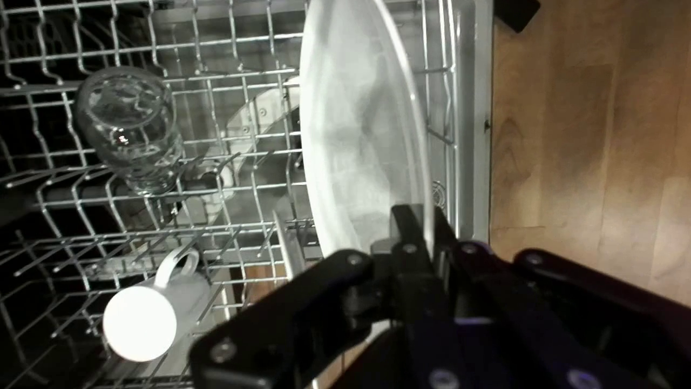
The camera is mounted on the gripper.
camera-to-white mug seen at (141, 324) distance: 17.4 inches.
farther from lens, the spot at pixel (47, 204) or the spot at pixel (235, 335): The spot at pixel (47, 204).
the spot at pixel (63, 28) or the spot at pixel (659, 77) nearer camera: The spot at pixel (63, 28).
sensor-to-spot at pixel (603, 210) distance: 42.2 inches.
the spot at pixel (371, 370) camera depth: 3.2 inches.
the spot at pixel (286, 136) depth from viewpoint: 18.8 inches.
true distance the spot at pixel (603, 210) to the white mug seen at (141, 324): 44.1 inches.
